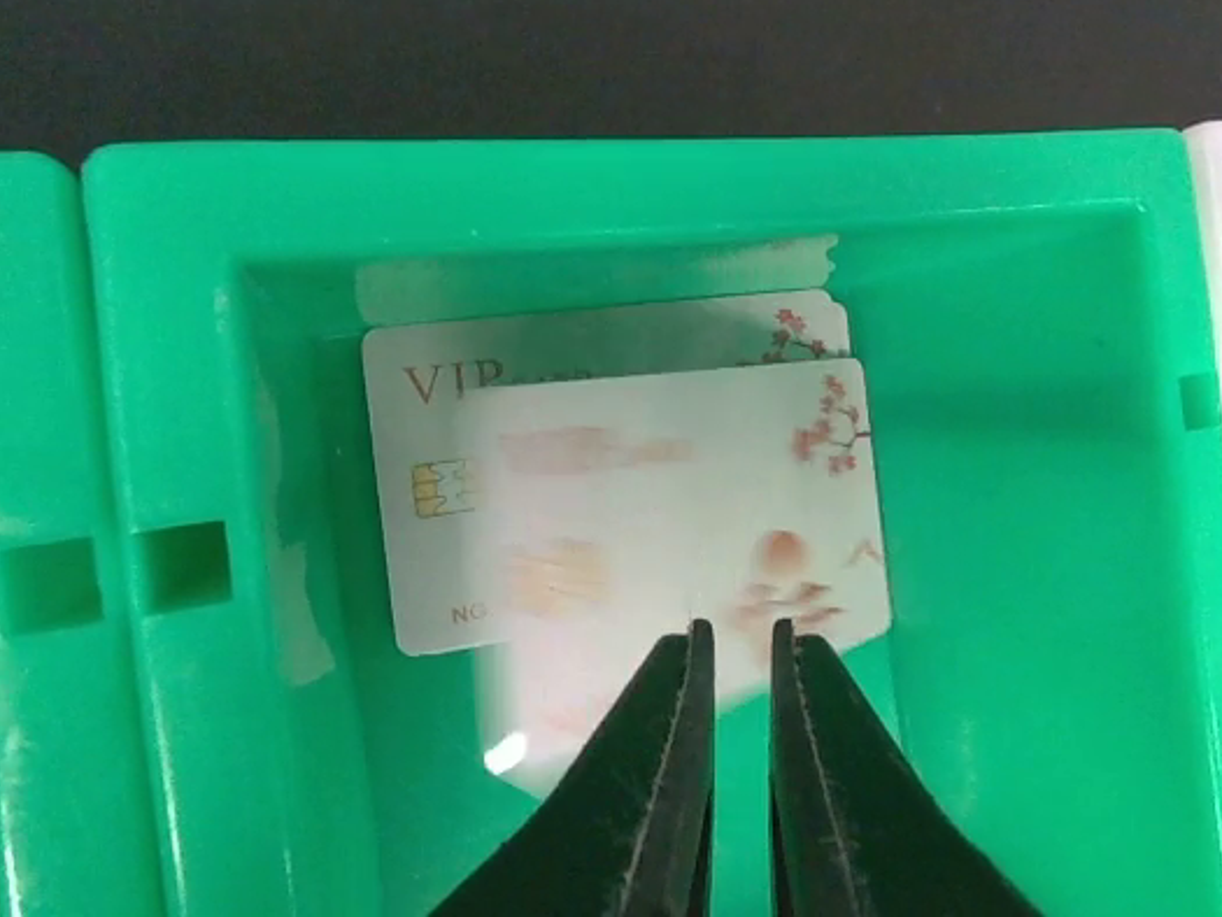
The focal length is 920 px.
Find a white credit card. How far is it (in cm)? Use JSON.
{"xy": [659, 499], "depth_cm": 16.5}
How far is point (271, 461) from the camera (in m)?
0.083
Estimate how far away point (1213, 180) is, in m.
0.116
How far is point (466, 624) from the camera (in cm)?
15.2
